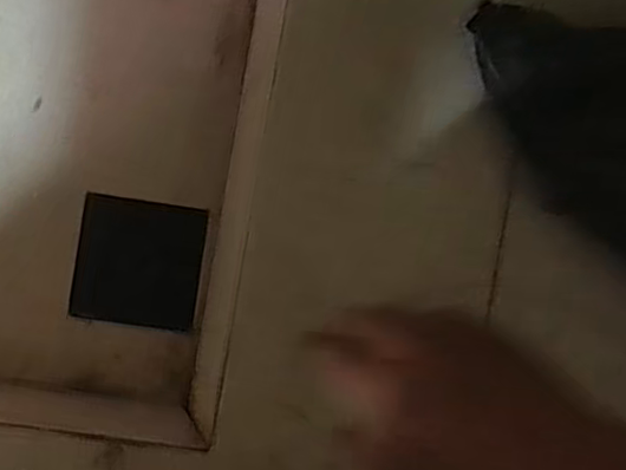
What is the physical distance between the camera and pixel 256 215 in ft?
1.567

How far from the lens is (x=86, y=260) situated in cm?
54.7

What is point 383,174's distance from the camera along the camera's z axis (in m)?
0.498

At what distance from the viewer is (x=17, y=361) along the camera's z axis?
0.534 meters

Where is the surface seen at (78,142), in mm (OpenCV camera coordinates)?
(-187, -74, 542)

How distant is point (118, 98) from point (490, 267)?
0.300 meters

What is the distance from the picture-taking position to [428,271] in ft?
1.650

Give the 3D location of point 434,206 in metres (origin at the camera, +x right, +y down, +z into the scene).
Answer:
(0.073, -0.018, 0.504)

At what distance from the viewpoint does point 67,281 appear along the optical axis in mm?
542

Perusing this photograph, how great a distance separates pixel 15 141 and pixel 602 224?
42.6 centimetres

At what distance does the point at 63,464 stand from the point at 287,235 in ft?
0.687

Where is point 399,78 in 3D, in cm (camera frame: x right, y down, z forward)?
(5.1, -10.2, 50.1)

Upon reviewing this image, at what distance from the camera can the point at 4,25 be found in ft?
1.711

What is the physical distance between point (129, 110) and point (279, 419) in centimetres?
26.7

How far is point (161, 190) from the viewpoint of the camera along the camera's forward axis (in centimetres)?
56.8

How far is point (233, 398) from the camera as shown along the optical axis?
0.467 meters

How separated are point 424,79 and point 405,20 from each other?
4.1 cm
